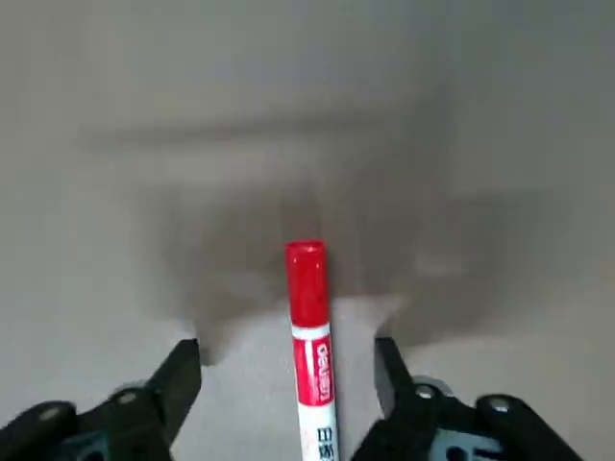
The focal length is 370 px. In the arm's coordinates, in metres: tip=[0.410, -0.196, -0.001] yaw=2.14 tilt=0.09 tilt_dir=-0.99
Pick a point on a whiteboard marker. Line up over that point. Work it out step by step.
Whiteboard marker: pixel (306, 271)
Spot straight below the gripper: (288, 362)
Gap right in the image ≈ 0.010 m
Gap up in the image ≈ 0.043 m
Image right, in the arm's axes = (cos(yaw), sin(yaw)) = (cos(2.14), sin(2.14)) = (-0.539, 0.842)
Image up, in the arm's axes = (-sin(yaw), cos(yaw)) = (-0.842, -0.539)
Move = gap right * image right + gap up * image up = 0.010 * (-0.539, 0.842) + 0.043 * (-0.842, -0.539) = (-0.042, -0.015) m
Target = tip + move = (0.410, -0.196) + (-0.042, -0.015) = (0.368, -0.211) m
Distance to move = sqrt((-0.042)^2 + (-0.015)^2) = 0.045 m
Lined up before moving (within 0.02 m)? 0.045 >= 0.02, so no
